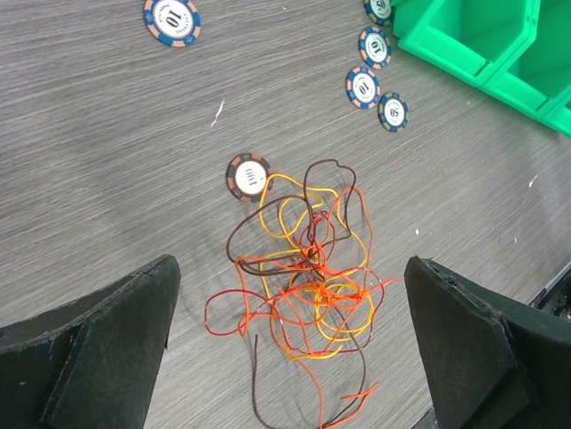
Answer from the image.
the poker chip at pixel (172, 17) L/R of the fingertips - Left
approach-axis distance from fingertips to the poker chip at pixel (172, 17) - 21.0 centimeters
